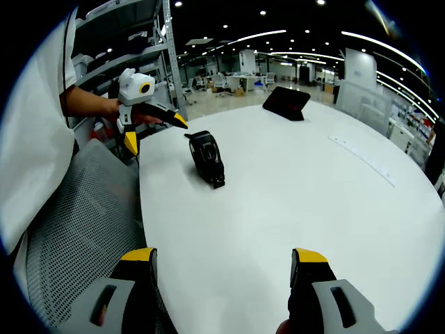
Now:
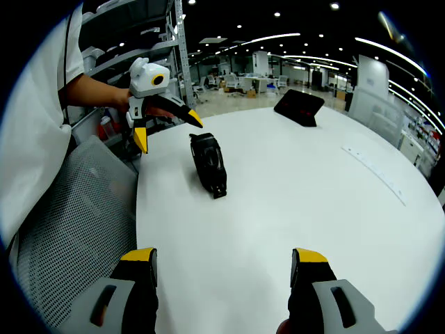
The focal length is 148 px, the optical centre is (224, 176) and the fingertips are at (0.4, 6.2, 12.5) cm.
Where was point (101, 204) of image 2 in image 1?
[106, 204]
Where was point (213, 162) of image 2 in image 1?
[211, 155]
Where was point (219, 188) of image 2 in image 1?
[218, 179]
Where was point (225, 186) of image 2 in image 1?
[223, 177]
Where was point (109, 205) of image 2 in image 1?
[114, 205]
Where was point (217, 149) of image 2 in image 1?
[214, 144]
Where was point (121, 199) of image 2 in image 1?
[124, 199]
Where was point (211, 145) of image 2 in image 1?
[209, 141]
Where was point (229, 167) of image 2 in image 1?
[224, 160]
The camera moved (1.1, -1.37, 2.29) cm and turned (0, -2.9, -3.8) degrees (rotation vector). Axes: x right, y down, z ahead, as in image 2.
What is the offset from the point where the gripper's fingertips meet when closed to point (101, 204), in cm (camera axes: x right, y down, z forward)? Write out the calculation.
In image 1: (106, 204)
Lens distortion: too large to triangulate
Depth: about 18.6 cm
Right of the camera: about -21.3 cm
Down from the camera: about 4.8 cm
From the fingertips = (right, down, depth) - fingertips = (-21.3, 4.8, 18.6) - (0.4, 6.2, 12.5) = (-21.7, -1.4, 6.1) cm
Between the fingers? no
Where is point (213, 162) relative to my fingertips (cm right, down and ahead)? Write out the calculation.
In image 1: (211, 155)
Lens distortion: small
With the camera's turn undone = (211, 155) rotated by (0, 2.9, 3.8) degrees = (220, 154)
Disparity in y = 154 - 162 = -8 px, too small to triangulate
Depth: about 24.0 cm
Right of the camera = (x - centre x) * depth / focal length = (213 - 224) * 24.0 / 148 = -1.8 cm
Down from the camera = (y - centre y) * depth / focal length = (162 - 176) * 24.0 / 148 = -2.3 cm
From the fingertips = (right, down, depth) - fingertips = (-1.8, -2.3, 24.0) - (0.4, 6.2, 12.5) = (-2.2, -8.5, 11.5) cm
Between the fingers? no
